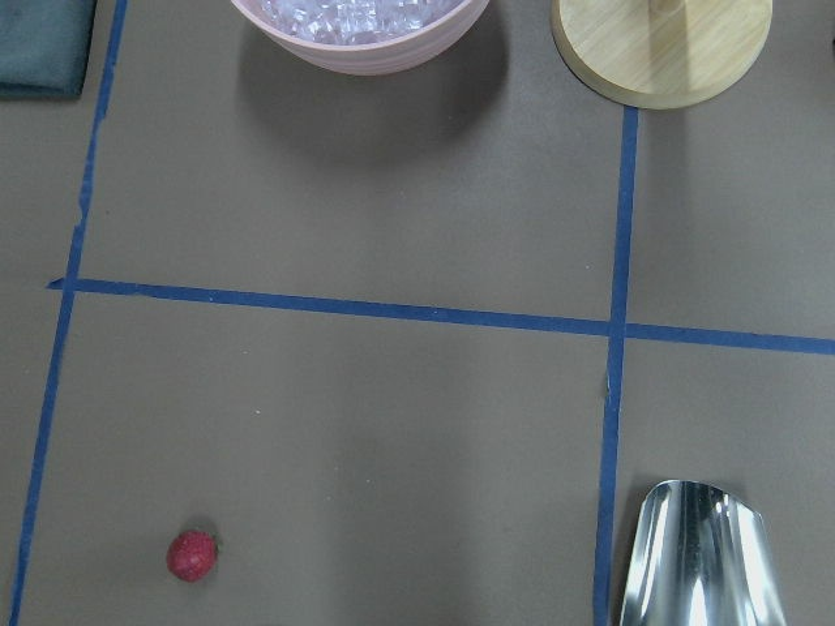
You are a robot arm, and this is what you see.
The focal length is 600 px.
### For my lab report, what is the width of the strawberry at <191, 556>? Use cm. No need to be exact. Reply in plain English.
The strawberry at <191, 556> is roughly 3 cm across.

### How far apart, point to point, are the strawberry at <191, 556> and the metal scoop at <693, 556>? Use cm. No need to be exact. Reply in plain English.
The segment joining the strawberry at <191, 556> and the metal scoop at <693, 556> has a length of 32 cm.

